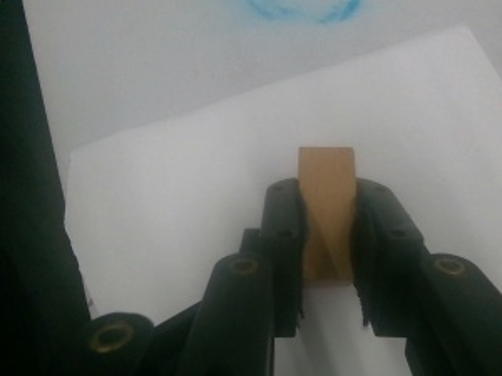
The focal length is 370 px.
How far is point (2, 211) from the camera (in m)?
0.164
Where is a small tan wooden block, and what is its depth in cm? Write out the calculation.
Pixel: (327, 162)
Edge pixels: (327, 147), (327, 281)
Size in pixels = 281 - 147 = 134 px
Physical size: about 3.5 cm
Distance from the camera = focal length * physical size / size in pixels = 370 * 3.5 / 134 = 9.7 cm
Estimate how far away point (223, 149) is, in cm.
12.3
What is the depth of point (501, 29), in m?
0.144
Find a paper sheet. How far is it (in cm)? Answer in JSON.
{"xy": [412, 104], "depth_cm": 13.1}
